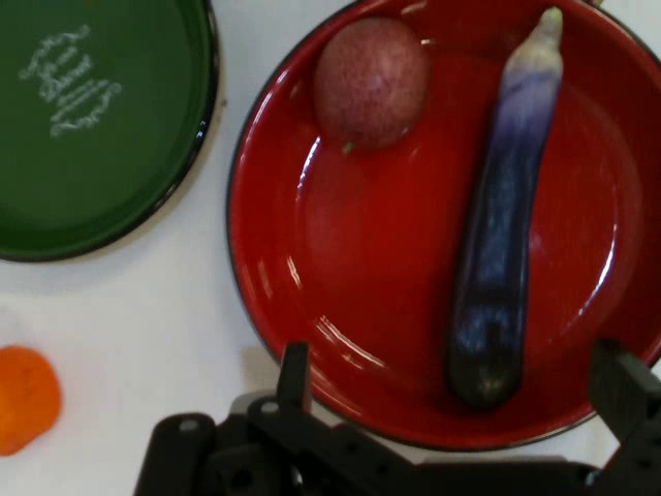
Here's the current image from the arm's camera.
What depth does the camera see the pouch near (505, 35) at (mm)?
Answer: No pouch in this image
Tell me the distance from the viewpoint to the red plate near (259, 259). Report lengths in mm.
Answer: 351 mm
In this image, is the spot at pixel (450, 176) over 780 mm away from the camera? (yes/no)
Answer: No
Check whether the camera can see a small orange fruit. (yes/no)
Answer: Yes
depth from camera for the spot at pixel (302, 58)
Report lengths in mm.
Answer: 339 mm
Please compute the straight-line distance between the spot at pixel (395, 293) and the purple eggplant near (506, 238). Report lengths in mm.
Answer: 72 mm
